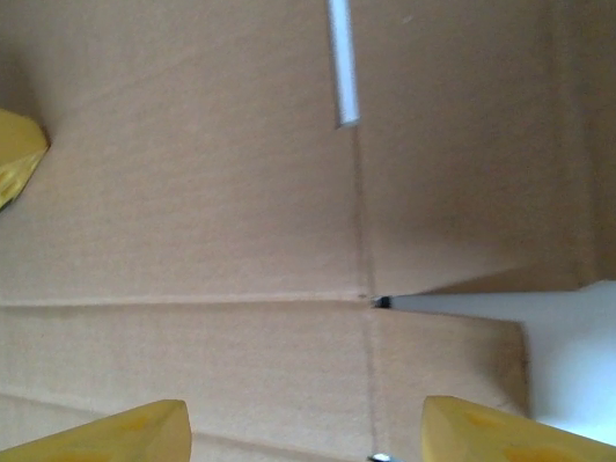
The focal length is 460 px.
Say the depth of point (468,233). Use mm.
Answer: 123 mm.
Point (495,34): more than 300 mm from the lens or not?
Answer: No.
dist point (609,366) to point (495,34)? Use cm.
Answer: 8.6 cm.
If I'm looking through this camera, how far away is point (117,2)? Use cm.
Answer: 19.0 cm.
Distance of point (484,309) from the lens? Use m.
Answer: 0.121 m.
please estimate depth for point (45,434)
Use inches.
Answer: 9.2 in.
